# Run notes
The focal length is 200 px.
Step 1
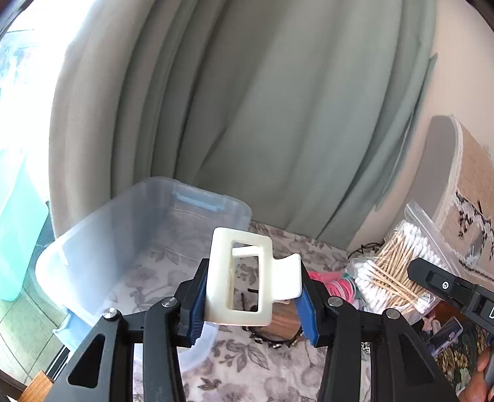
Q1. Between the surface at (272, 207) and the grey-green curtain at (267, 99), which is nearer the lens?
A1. The closer one is the grey-green curtain at (267, 99).

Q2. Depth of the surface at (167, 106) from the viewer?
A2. The depth is 42.5 centimetres.

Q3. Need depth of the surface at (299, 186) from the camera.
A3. 54.6 centimetres from the camera.

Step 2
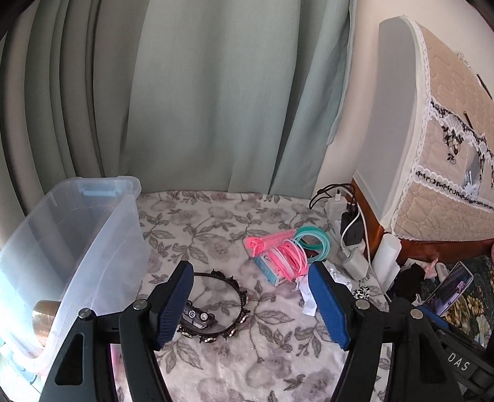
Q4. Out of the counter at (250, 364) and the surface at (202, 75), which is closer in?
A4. The counter at (250, 364) is closest.

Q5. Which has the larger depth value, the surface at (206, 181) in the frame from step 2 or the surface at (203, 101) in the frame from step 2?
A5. I'd go with the surface at (206, 181) in the frame from step 2.

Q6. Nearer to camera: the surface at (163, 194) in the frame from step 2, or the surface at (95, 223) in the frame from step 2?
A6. That's the surface at (95, 223) in the frame from step 2.

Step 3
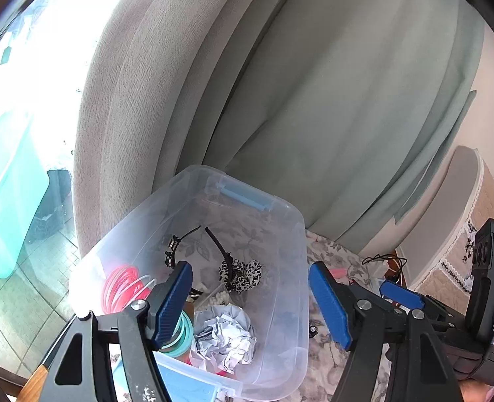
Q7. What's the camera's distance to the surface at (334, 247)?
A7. It's roughly 60.4 centimetres from the lens.

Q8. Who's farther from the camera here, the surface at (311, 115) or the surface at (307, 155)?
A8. The surface at (307, 155), by depth.

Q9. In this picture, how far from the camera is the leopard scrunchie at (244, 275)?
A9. Depth: 34.6 centimetres.

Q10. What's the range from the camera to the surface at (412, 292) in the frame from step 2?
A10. 34.2 centimetres or so.

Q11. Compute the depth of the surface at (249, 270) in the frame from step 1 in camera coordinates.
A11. Depth: 44.4 centimetres.

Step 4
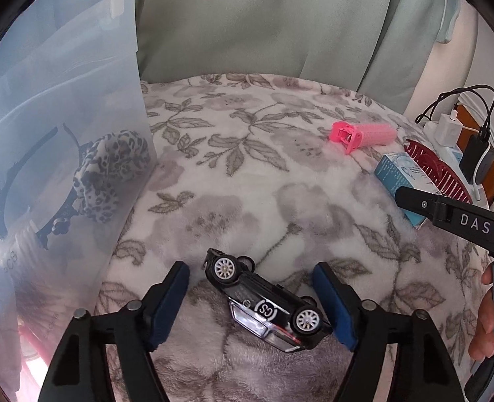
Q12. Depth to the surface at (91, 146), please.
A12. Estimated at 8.6 centimetres.

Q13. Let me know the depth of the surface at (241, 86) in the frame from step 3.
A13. The surface at (241, 86) in the frame from step 3 sits about 42.0 centimetres away.

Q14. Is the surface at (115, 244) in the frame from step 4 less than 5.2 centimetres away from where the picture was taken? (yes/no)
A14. No

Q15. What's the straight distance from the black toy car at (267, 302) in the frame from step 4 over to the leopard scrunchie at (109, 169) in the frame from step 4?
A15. Somewhere around 12.0 centimetres.

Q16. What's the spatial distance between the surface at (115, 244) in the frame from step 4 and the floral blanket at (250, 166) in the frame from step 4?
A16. My estimate is 12.4 centimetres.

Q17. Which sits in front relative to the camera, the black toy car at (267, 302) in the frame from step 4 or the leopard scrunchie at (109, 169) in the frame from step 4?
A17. It looks like the black toy car is nearer.

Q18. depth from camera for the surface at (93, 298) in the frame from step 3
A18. I'd say 12.6 centimetres.

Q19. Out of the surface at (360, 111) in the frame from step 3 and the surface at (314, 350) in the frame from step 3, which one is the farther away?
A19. The surface at (360, 111) in the frame from step 3, I'd say.

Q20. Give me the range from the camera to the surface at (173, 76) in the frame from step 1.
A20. Somewhere near 38.4 centimetres.

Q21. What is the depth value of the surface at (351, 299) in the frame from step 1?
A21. The depth is 32.8 centimetres.

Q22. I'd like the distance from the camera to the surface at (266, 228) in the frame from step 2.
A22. That's 45.3 centimetres.

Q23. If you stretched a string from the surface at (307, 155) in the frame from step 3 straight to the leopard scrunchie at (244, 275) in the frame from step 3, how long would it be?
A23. They're about 31.8 centimetres apart.

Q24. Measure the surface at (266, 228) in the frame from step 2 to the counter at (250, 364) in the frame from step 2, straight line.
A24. Somewhere around 29.4 centimetres.

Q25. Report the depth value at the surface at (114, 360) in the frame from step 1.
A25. 4.0 centimetres or so.

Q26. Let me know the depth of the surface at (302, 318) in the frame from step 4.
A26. Depth: 7.2 centimetres.

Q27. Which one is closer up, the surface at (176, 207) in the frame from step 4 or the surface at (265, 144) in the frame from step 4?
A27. The closer one is the surface at (176, 207) in the frame from step 4.

